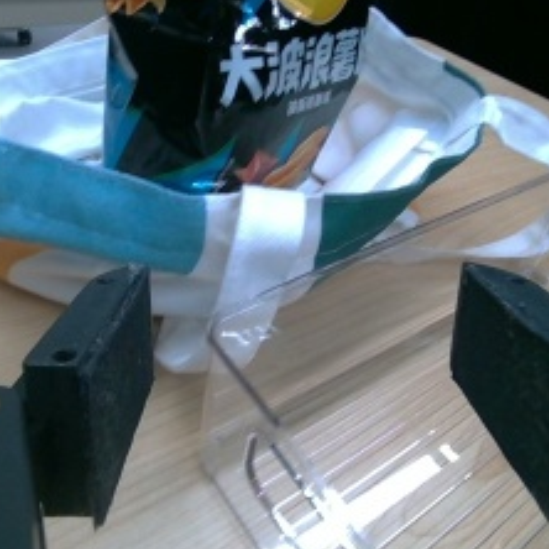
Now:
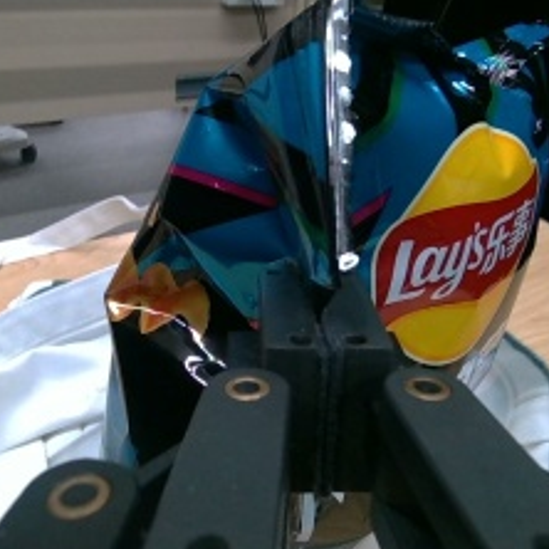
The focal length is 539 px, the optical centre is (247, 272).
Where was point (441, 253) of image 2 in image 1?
out of view
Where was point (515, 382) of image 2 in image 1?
[454, 104]
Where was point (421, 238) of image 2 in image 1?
out of view
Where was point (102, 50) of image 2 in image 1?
out of view
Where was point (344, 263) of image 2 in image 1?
out of view
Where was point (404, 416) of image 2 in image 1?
on the gripper
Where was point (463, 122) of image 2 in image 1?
out of view
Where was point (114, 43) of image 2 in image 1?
out of view
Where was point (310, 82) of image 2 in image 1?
out of view
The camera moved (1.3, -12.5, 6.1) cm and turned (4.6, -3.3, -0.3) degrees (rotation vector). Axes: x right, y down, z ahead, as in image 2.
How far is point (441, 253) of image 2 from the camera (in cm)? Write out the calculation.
In image 1: out of view, so can't triangulate
Depth by eye ≈ 11.9 cm
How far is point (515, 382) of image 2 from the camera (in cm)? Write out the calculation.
In image 1: (454, 104)
Lens distortion: small
Without the rotation = (454, 104) rotated by (-4.6, 3.3, 0.3) degrees = (486, 148)
Shift in y = 148 − 382 = -234 px
Pixels from centre = 148 − 272 = -124 px
Depth = (focal length × move down − pixels from centre × move ahead) ÷ shift = (539 × (-12.5) − (-124) × 6.1) ÷ (-234) = (-6737.5 − (-756.4)) ÷ (-234) = -5981.1 ÷ (-234) = 25.6 cm
